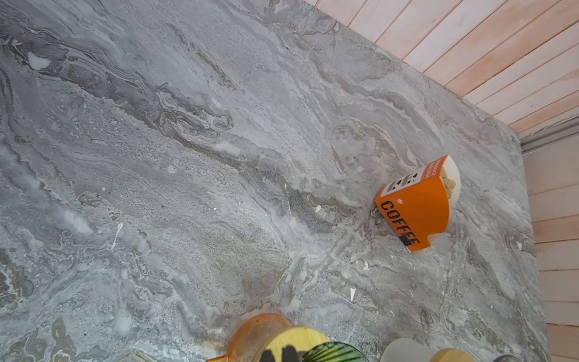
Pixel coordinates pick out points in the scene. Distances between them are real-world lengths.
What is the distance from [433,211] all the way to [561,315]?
54.5 cm

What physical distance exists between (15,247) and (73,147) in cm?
11.0

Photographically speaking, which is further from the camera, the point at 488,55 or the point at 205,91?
the point at 488,55

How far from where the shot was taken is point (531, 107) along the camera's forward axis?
716 mm

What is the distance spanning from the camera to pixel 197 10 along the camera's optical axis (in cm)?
42.8

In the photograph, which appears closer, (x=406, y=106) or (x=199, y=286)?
(x=199, y=286)

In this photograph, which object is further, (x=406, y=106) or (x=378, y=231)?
(x=406, y=106)

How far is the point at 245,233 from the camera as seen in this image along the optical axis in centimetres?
35.5

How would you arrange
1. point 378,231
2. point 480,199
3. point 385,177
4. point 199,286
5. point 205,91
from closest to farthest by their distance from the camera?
point 199,286 < point 205,91 < point 378,231 < point 385,177 < point 480,199

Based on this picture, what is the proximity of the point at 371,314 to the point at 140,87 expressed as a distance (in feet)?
1.463

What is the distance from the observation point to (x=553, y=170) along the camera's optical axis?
73.8 cm

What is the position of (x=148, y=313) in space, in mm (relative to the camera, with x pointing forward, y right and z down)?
(279, -157, 138)

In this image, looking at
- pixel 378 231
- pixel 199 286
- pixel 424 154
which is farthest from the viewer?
pixel 424 154

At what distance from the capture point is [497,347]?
512 mm

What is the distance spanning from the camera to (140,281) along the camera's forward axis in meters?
0.285

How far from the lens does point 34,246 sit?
0.835ft

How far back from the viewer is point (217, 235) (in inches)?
13.30

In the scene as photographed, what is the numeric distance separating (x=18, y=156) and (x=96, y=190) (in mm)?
78

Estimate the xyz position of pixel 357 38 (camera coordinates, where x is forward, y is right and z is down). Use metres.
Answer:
(0.583, 0.136, -0.267)

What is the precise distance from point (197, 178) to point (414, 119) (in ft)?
1.546

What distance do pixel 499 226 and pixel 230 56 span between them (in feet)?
2.167

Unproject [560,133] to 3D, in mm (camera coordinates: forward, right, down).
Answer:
(741, 700, -111)

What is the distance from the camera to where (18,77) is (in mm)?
295
